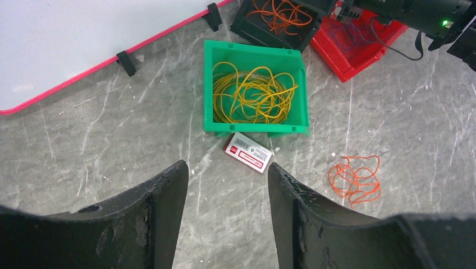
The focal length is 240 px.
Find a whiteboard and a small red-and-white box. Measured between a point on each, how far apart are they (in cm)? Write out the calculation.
Whiteboard: at (65, 36), depth ≈ 29.1 cm
Small red-and-white box: at (242, 148), depth ≈ 37.6 cm
Gap across the image ≈ 25.9 cm
Depth gap = 37.6 - 29.1 = 8.5 cm
Straight-line distance = √(gap across the image² + depth gap²) = √(25.9² + 8.5²) = 27.3 cm
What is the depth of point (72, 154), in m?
0.32
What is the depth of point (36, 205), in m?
0.30
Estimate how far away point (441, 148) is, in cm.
52.2
